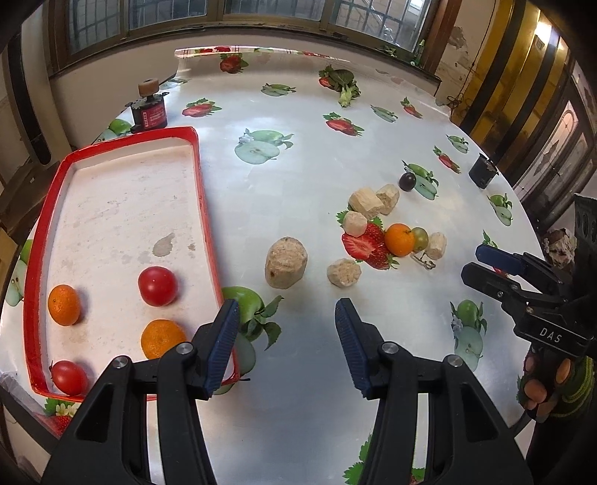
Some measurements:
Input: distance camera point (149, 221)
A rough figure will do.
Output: 0.20 m
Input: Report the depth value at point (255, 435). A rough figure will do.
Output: 0.12 m
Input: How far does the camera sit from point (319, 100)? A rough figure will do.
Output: 0.43 m
